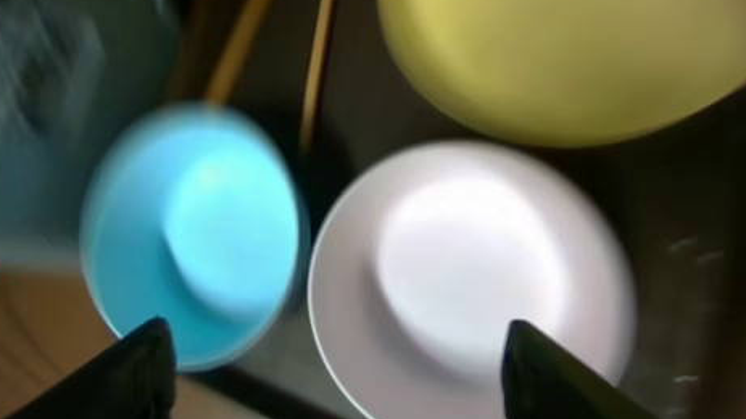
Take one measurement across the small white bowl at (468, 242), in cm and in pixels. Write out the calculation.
Actual size ≈ 13.0 cm
Edges: (336, 382), (592, 208)
Size in pixels = √((592 - 336)² + (382 - 208)²) = 310 px
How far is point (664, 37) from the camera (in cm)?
23.9
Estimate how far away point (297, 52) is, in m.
0.307
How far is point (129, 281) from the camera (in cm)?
28.3
